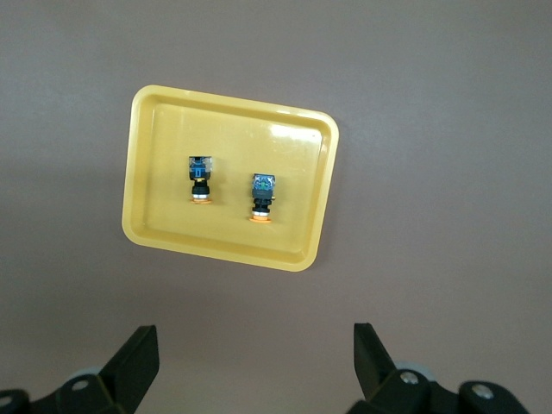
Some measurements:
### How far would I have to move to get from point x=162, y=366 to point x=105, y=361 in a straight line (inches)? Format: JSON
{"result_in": 4.4}

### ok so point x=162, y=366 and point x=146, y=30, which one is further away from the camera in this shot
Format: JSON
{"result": "point x=162, y=366"}

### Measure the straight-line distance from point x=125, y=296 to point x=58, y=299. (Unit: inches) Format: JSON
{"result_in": 5.2}

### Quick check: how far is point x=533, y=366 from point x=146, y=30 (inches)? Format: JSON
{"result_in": 34.6}

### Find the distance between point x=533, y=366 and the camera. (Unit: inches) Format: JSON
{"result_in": 23.2}

